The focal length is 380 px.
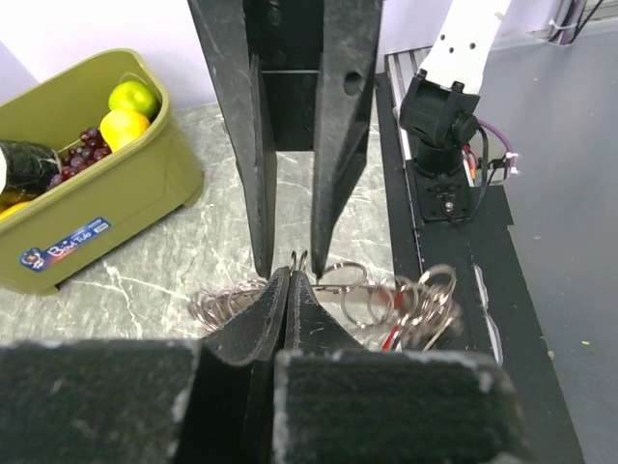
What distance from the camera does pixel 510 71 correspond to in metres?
0.638

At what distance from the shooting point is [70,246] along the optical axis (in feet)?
1.745

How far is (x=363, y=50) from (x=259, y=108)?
0.145 feet

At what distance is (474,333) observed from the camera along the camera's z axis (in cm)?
42.9

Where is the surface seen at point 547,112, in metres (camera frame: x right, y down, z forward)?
(0.369, -0.187, 0.574)

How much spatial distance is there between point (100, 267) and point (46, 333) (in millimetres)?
118

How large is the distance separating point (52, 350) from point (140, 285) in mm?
580

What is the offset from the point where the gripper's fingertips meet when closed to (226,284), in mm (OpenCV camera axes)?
(-109, 53, 385)

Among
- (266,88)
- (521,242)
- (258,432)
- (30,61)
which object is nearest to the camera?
(258,432)

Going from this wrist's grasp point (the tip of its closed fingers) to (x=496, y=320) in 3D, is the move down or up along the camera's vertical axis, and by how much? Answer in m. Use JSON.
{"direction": "down", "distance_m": 0.081}

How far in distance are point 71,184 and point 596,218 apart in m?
0.655

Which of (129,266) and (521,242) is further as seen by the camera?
(129,266)

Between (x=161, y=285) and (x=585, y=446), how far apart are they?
0.534m

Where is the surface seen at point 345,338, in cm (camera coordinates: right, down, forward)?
(0.8, 2.3, 8.3)

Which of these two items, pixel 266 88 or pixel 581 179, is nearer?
pixel 266 88

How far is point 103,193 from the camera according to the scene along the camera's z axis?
1.642 feet

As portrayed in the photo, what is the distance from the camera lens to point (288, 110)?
7.31 inches

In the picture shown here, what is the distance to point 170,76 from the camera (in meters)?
0.768

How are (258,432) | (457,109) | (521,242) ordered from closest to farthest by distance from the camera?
(258,432), (457,109), (521,242)

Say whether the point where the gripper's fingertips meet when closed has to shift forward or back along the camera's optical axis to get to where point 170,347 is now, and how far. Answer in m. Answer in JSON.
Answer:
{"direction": "back", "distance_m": 0.115}

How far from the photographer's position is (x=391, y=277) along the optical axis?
489 mm

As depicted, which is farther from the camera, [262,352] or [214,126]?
[214,126]

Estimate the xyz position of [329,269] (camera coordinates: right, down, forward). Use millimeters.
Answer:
(29, 45, 494)

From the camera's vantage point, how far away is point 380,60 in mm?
734

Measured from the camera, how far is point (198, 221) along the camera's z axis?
60.7cm

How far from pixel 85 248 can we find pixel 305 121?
49.3cm

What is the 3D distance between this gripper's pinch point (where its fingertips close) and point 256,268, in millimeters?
19
